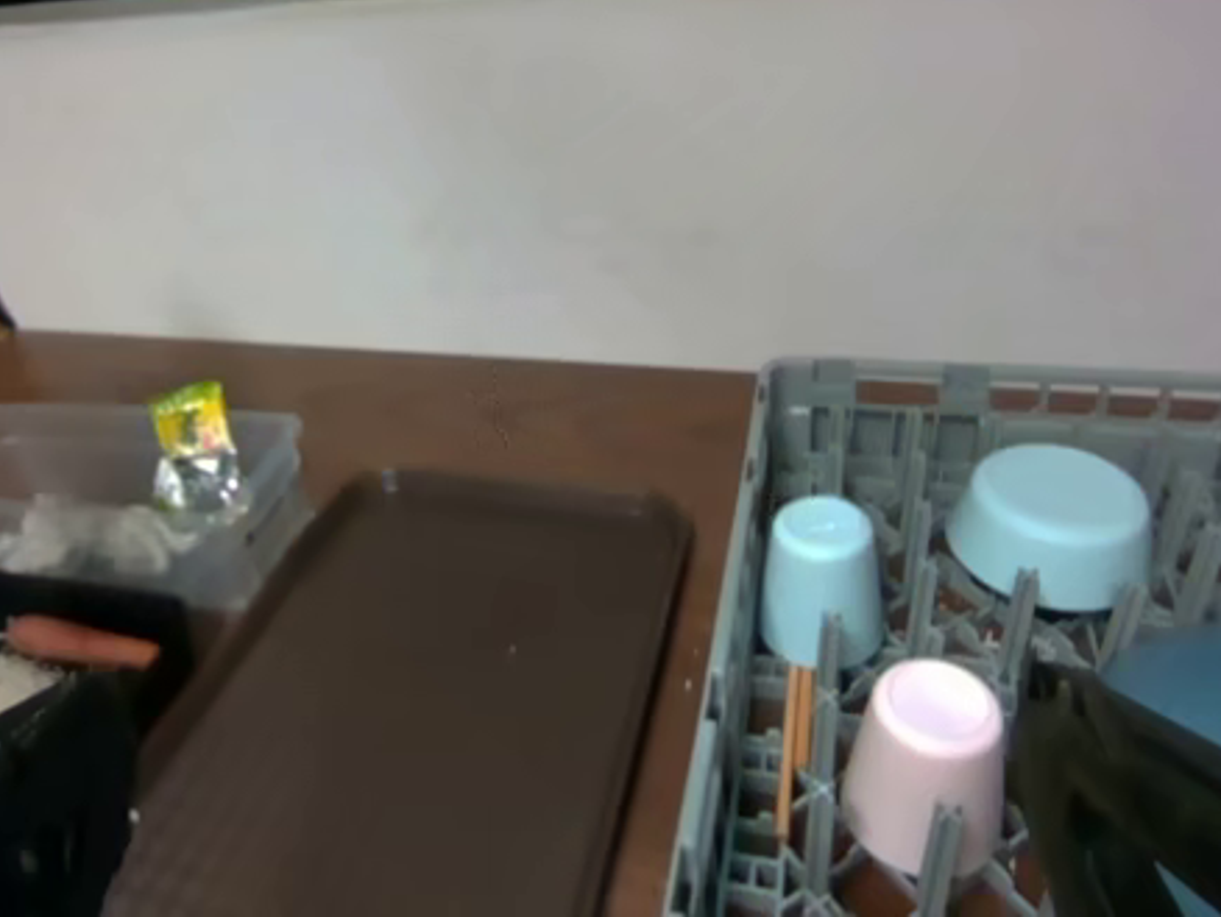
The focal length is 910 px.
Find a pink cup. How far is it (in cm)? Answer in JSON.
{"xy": [929, 751], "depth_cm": 39.7}
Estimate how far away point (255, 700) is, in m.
0.600
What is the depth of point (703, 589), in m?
0.638
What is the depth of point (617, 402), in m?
0.861
